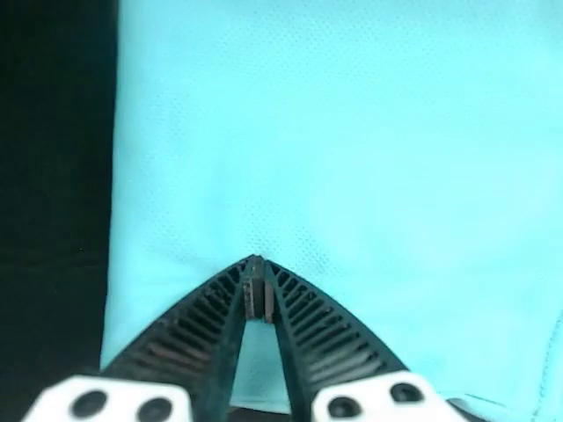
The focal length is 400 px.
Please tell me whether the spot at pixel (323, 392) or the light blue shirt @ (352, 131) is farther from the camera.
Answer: the light blue shirt @ (352, 131)
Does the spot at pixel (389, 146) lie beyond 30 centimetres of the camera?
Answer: no
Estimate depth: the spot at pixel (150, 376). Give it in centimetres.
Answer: 8.2 centimetres
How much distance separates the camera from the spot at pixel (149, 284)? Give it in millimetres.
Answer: 142 millimetres
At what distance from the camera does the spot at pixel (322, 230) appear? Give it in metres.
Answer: 0.149 metres
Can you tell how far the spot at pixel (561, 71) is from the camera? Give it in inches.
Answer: 6.2 inches
